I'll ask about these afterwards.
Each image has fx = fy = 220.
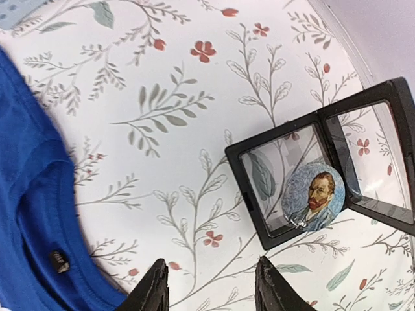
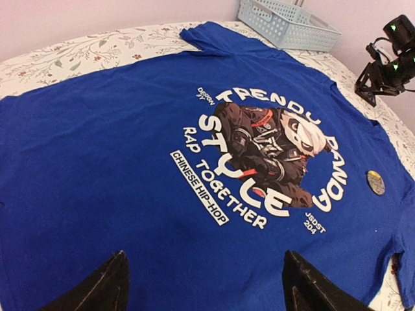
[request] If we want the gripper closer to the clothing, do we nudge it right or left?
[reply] left
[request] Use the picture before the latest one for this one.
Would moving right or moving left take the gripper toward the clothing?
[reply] right
